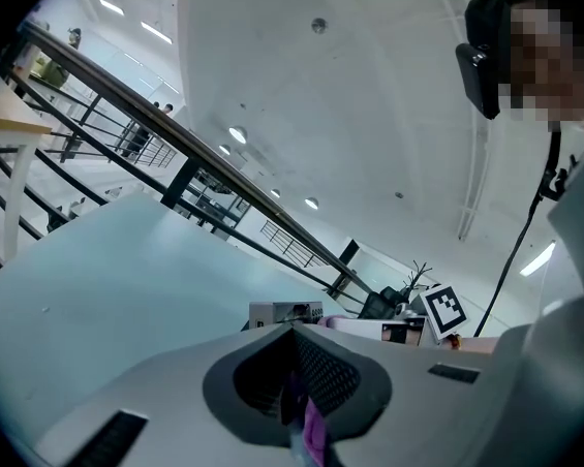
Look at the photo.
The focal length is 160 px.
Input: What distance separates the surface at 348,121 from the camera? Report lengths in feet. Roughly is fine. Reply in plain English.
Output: The depth of the surface at 348,121 is 8 ft.
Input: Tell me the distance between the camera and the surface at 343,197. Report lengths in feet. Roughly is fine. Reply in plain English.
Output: In this image, the depth of the surface at 343,197 is roughly 13 ft.
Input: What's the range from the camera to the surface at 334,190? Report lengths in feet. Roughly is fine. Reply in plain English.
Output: In this image, the depth of the surface at 334,190 is roughly 14 ft.
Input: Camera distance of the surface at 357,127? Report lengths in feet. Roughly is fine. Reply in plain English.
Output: In camera coordinates, the surface at 357,127 has a depth of 8 ft.
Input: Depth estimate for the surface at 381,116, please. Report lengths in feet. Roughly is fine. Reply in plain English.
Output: Seen from the camera, the surface at 381,116 lies at a depth of 6 ft.
